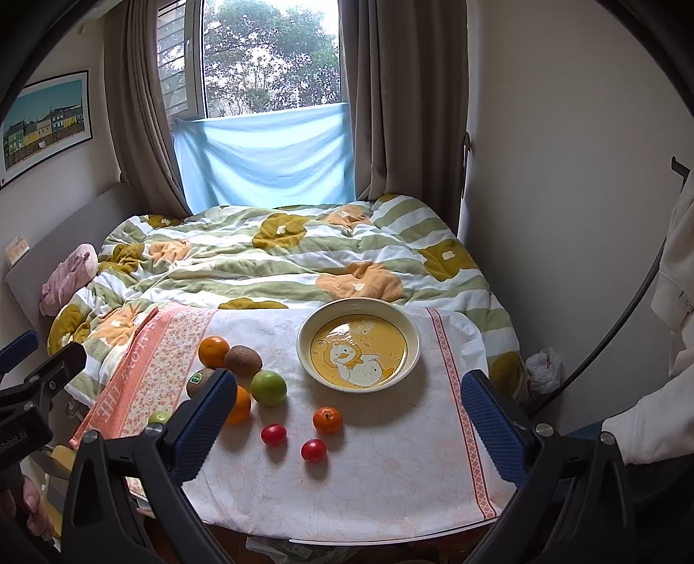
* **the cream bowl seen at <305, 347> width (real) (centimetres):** 19
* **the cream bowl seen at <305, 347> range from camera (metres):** 0.42
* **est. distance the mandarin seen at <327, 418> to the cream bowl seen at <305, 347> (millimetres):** 136
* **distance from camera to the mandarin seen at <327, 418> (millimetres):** 316
